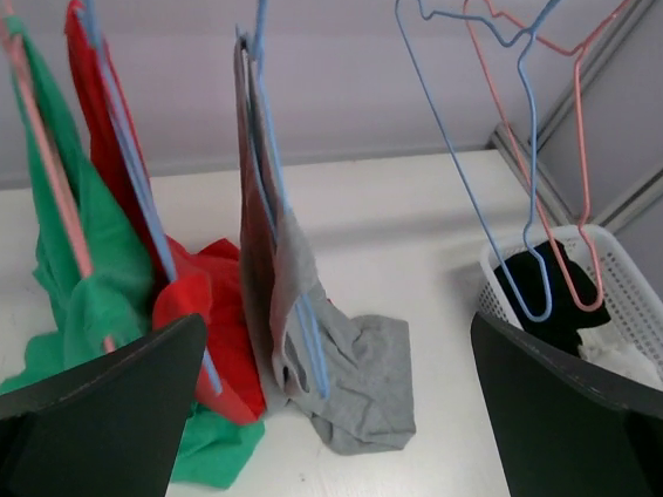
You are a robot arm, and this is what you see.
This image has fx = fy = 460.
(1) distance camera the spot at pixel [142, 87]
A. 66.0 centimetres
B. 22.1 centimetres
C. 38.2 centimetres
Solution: A
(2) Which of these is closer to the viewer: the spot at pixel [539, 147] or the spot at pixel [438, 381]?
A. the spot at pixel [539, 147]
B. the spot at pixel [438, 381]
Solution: B
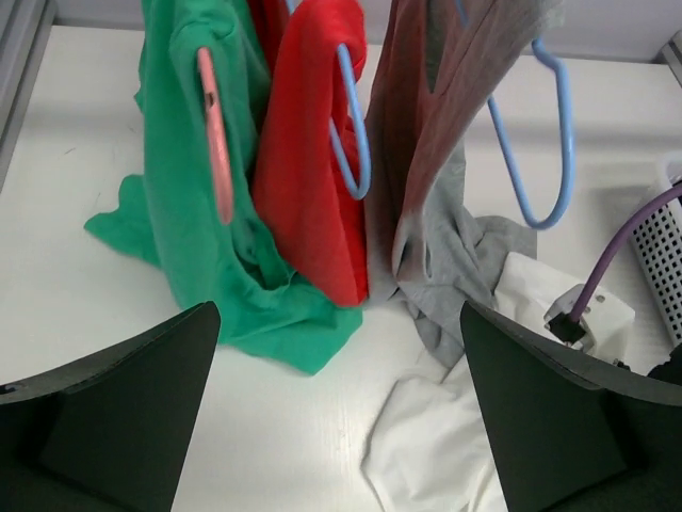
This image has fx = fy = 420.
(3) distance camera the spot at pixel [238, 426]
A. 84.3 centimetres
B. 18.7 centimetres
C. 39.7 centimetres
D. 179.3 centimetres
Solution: C
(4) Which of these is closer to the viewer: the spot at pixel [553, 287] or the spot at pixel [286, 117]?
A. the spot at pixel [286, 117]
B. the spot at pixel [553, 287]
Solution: A
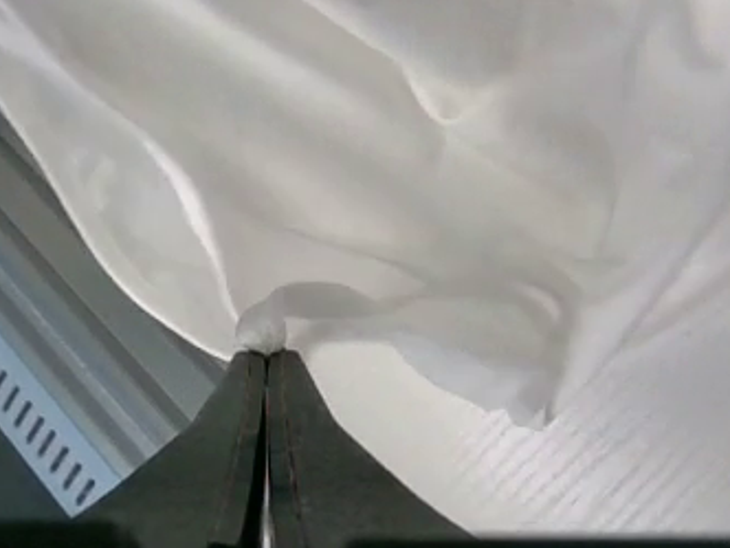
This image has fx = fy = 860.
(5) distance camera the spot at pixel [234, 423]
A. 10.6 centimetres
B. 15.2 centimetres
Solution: A
